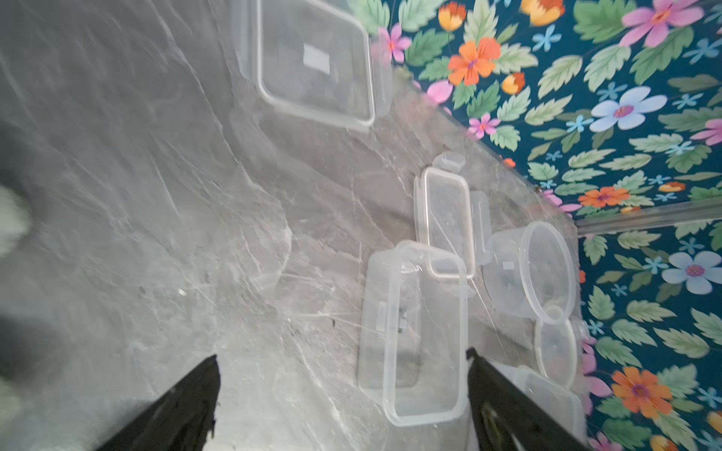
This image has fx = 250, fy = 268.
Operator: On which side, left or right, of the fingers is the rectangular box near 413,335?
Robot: right
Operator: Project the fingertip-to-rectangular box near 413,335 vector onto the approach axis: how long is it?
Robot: ~18.9 centimeters
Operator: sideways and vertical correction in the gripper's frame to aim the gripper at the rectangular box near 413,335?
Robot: right: 9.0 centimeters, down: 19.9 centimeters
